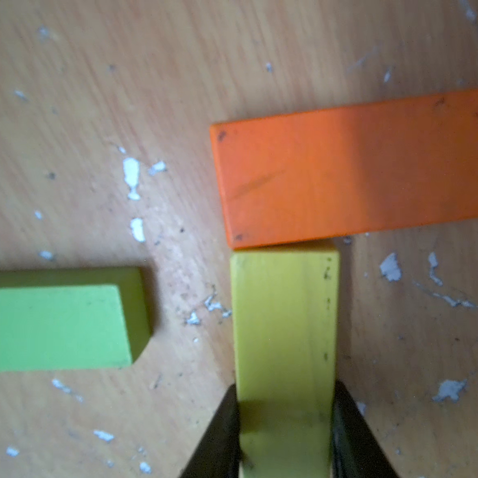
Q: How far must you still advance to be level with the orange block @ (474,153)?
A: 6 millimeters
Q: gripper has to go right for the yellow-green block @ (48,319)? Return a boolean.
A: false
Q: does the gripper's pointing line pass within 50 millimeters of the orange block @ (474,153)
Return a boolean.
A: false
Q: Measure how far the yellow block @ (284,278) sits above or below the gripper's centerline in the wrist view.
A: up: 47 millimeters
Q: Does the robot need to move its hand up or down, as its camera sees things, to point at the yellow-green block @ (48,319)?
A: up
